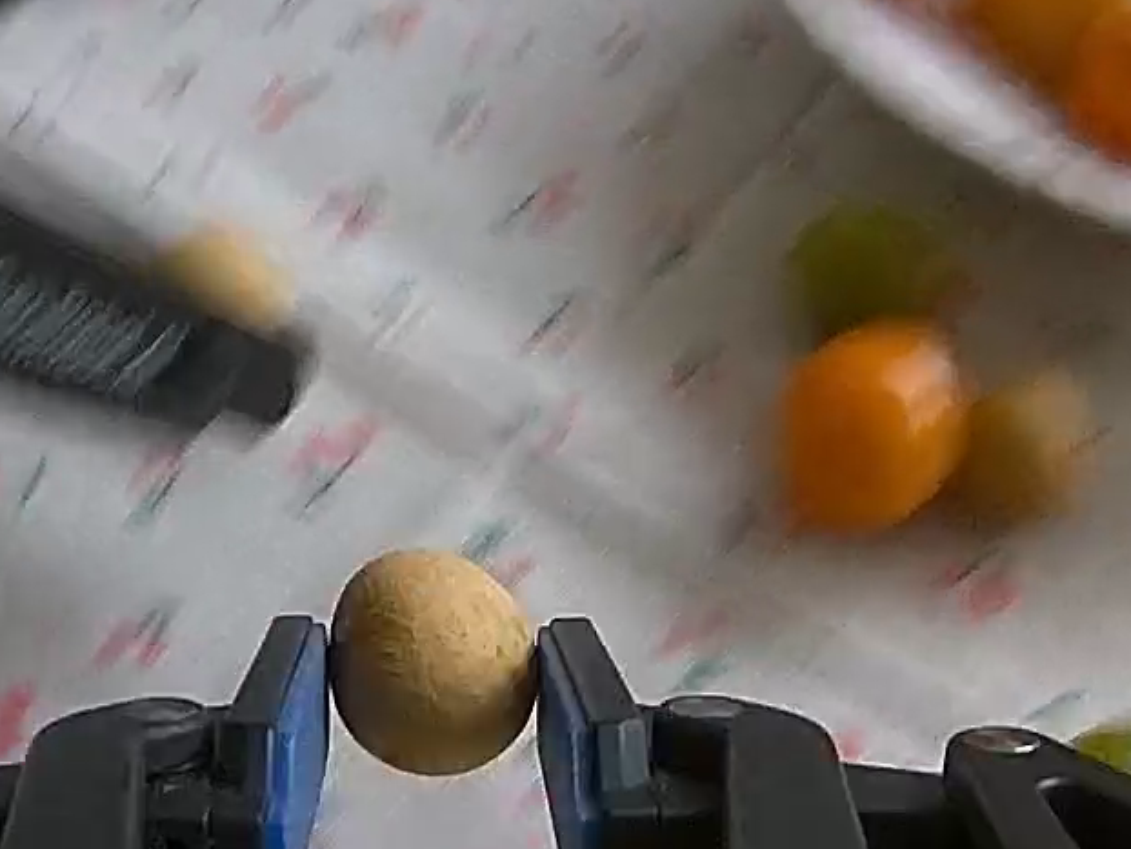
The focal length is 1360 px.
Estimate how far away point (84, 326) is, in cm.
12.3
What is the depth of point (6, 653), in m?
0.23
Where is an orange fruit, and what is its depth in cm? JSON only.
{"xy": [870, 404], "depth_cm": 21.9}
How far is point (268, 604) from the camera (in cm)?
23.1
